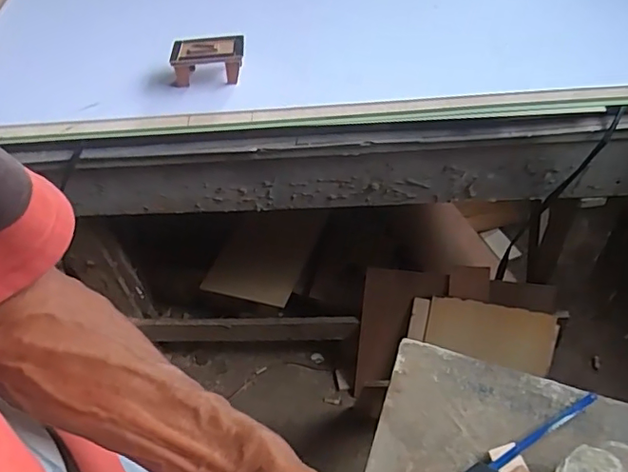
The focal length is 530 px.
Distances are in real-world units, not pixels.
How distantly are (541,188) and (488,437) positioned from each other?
0.43 m

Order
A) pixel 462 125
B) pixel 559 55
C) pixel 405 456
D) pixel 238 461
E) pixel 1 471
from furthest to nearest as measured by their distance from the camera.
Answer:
pixel 559 55 > pixel 462 125 > pixel 405 456 > pixel 238 461 > pixel 1 471

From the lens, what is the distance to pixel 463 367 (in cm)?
69.8

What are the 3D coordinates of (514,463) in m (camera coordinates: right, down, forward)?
(0.225, 0.255, 0.601)

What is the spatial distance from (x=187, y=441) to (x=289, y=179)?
0.61 meters

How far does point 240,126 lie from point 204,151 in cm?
7.0

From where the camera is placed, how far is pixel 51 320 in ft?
1.01

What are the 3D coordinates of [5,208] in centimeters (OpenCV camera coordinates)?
(-16.2, -1.4, 27.4)

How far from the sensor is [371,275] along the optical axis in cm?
119.1

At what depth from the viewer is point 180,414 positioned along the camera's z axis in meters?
0.29

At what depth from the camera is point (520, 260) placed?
1548 millimetres

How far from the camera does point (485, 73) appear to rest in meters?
1.57

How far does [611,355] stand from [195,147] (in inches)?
43.90

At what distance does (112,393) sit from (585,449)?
51.6 cm

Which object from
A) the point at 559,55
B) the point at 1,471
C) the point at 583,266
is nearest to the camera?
the point at 1,471

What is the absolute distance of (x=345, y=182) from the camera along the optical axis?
0.87 m

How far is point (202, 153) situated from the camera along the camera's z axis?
80.6 cm

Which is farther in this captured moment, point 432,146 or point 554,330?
point 554,330

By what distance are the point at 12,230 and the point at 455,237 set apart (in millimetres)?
1290

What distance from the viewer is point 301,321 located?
1.22 m

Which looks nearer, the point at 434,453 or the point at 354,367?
the point at 434,453

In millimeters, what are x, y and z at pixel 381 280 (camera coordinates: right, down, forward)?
(150, 99, 1190)

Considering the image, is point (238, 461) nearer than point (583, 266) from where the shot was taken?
Yes
